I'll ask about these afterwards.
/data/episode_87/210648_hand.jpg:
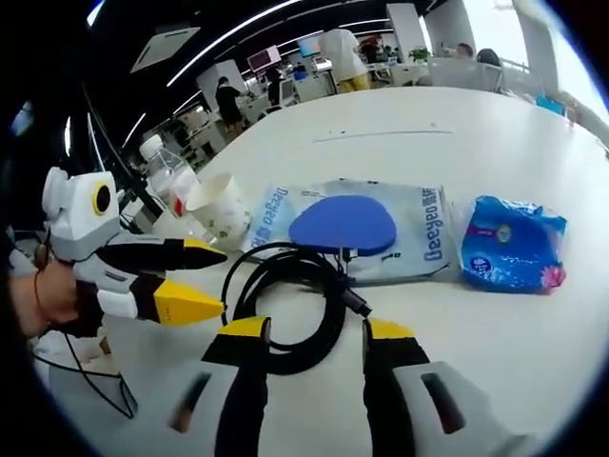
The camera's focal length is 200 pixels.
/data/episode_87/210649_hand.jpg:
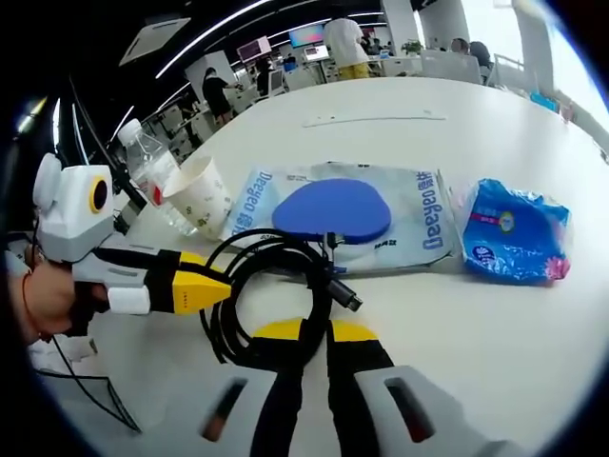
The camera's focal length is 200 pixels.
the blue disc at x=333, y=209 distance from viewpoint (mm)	181
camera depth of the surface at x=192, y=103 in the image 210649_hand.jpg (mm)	3586
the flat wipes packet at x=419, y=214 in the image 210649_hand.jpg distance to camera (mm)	150
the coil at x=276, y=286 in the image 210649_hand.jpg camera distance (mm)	159
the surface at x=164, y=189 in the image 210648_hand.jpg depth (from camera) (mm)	196
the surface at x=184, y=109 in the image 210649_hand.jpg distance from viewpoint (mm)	3572
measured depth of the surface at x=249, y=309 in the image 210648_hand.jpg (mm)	168
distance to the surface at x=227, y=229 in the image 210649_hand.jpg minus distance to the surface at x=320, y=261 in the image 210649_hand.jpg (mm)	56
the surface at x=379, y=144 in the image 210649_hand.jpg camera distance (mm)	259
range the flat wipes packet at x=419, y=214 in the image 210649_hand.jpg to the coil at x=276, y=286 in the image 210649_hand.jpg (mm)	132
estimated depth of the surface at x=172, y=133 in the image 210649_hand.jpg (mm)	3658
